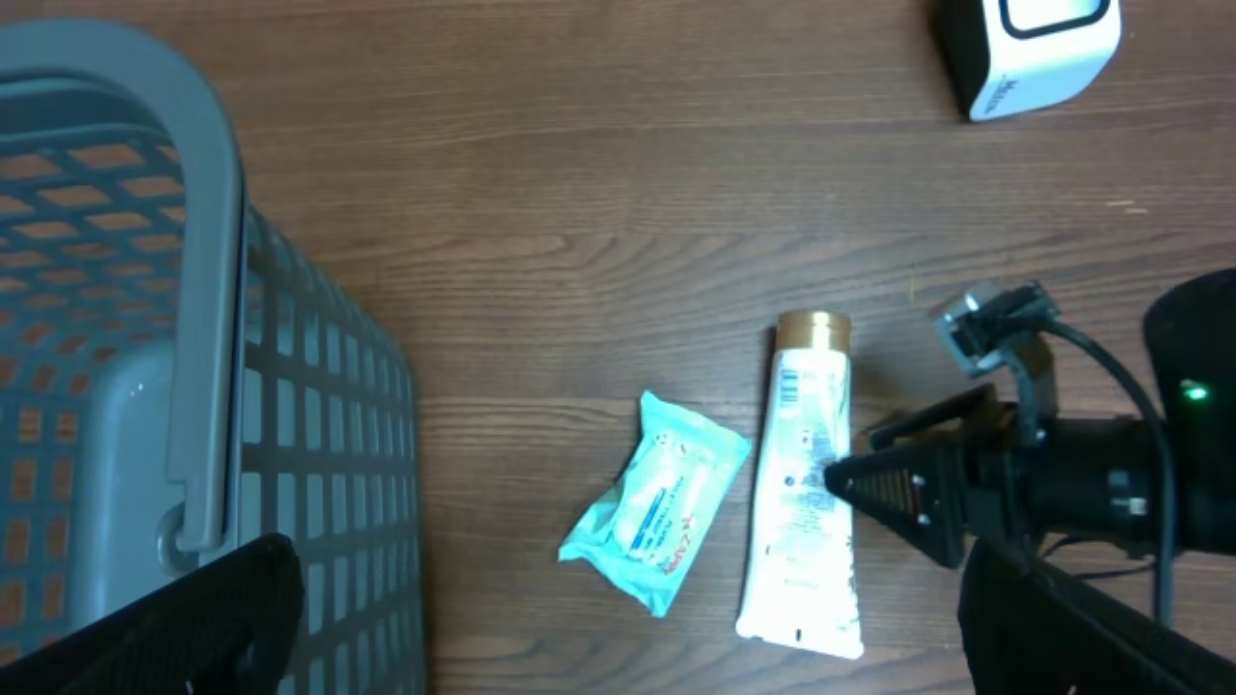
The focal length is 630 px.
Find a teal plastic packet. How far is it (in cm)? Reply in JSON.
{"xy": [638, 533], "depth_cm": 39.8}
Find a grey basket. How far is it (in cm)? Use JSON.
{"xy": [207, 427], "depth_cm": 16.8}
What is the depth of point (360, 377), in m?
0.328
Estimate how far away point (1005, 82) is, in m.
0.429
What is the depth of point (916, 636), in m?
0.404
